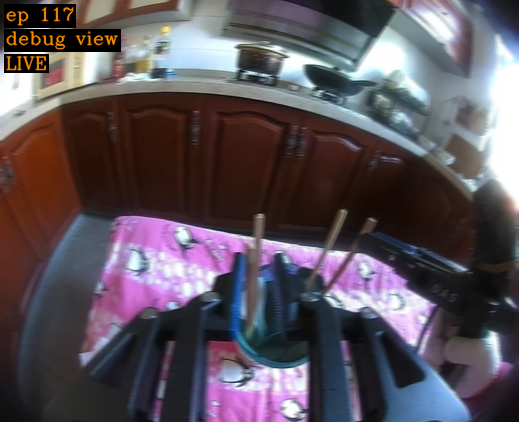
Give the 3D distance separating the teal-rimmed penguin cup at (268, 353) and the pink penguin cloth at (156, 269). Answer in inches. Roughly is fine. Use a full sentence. The distance of the teal-rimmed penguin cup at (268, 353) from the pink penguin cloth at (156, 269) is about 9 inches.
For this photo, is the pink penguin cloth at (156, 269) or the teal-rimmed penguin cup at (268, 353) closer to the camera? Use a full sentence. Of the pink penguin cloth at (156, 269) and the teal-rimmed penguin cup at (268, 353), the shallower in depth is the teal-rimmed penguin cup.
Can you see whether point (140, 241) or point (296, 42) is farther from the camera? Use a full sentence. Out of point (140, 241) and point (296, 42), the one further from the camera is point (296, 42).
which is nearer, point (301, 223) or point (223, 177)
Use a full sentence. Of point (301, 223) and point (223, 177), the one in front from the camera's view is point (223, 177).
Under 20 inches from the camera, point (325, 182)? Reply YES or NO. NO
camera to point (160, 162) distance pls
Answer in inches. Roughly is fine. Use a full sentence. The estimated depth of point (160, 162) from the camera is 32 inches.
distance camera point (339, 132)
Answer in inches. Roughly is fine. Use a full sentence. In this image, the depth of point (339, 132) is roughly 30 inches.
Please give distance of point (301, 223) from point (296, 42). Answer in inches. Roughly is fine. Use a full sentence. distance from point (301, 223) to point (296, 42) is roughly 44 inches
